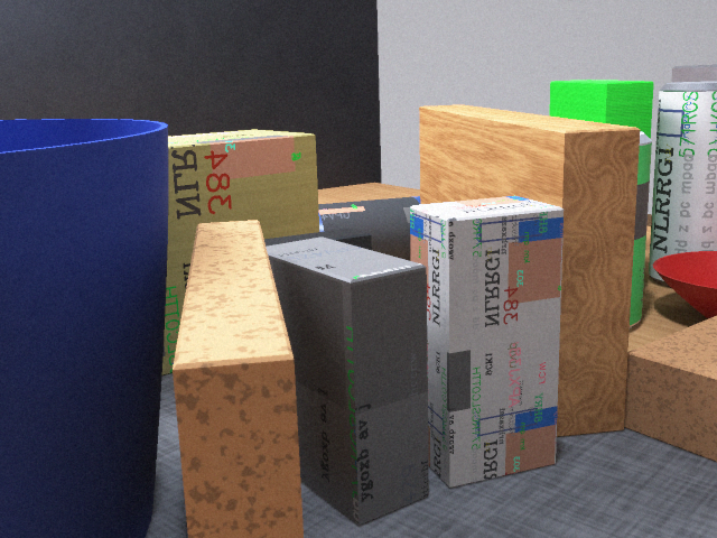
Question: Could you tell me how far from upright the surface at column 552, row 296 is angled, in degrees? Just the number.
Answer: 0

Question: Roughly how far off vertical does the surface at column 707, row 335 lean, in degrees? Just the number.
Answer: 90

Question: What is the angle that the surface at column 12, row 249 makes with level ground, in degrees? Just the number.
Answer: 84

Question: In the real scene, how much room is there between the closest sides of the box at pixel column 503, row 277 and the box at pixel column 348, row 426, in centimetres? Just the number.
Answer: 1

